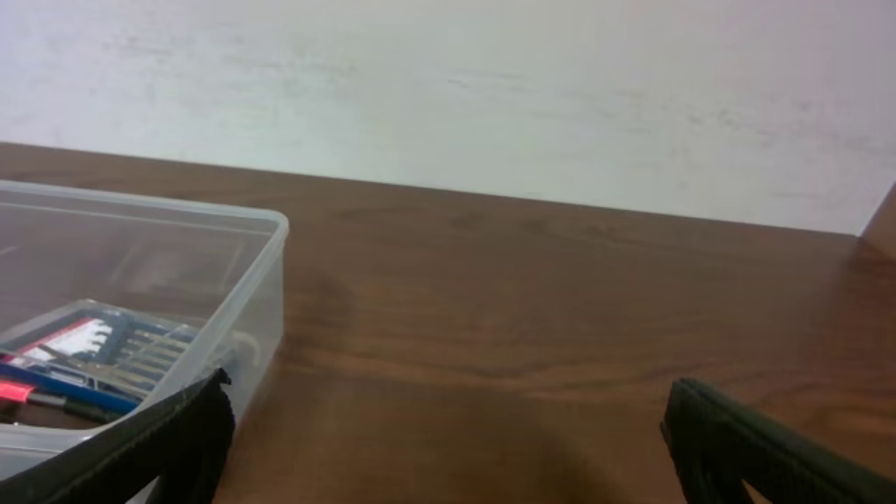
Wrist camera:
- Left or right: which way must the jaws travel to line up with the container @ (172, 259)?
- left
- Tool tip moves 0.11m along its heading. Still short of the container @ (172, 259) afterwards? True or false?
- true
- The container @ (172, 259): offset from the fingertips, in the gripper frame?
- 0.202m left, 0.074m down, 0.228m forward
